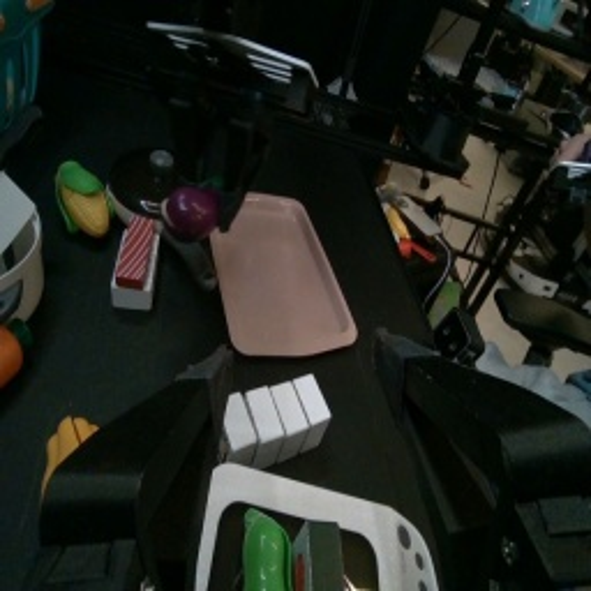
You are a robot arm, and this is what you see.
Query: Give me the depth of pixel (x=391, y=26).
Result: approximately 79.2 centimeters
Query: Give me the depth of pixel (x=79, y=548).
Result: approximately 6.9 centimeters
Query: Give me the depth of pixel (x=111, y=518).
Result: approximately 6.9 centimeters
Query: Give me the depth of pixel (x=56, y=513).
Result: approximately 6.9 centimeters
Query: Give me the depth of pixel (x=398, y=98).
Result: approximately 86.1 centimeters
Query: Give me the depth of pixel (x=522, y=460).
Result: approximately 7.2 centimeters
